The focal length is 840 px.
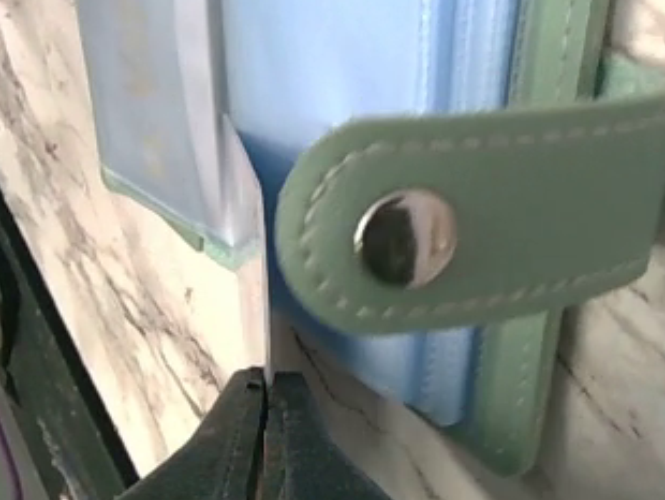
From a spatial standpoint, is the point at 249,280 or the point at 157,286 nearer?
the point at 249,280

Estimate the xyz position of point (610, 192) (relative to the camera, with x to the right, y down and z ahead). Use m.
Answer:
(0.028, -0.006, 0.086)

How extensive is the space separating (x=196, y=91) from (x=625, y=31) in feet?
0.295

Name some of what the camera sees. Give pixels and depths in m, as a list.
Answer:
- snap strap [475,219]: 0.080 m

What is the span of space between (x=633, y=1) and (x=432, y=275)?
4.3 centimetres

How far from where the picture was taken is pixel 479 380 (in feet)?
0.398

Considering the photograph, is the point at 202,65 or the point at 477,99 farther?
the point at 202,65

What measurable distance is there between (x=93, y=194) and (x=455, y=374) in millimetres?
184

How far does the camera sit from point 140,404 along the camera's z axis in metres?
0.286

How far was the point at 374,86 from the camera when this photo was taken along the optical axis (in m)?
0.121

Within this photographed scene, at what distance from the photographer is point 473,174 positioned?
0.078 metres

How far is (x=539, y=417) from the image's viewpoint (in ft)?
0.382

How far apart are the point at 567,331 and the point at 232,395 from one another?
50mm

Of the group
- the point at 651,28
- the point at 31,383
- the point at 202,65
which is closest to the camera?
the point at 651,28

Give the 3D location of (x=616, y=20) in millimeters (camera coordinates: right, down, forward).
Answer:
(33, -27, 99)

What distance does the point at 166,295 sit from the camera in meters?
0.240

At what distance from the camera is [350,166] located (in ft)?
0.247

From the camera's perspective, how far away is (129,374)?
28.7 centimetres
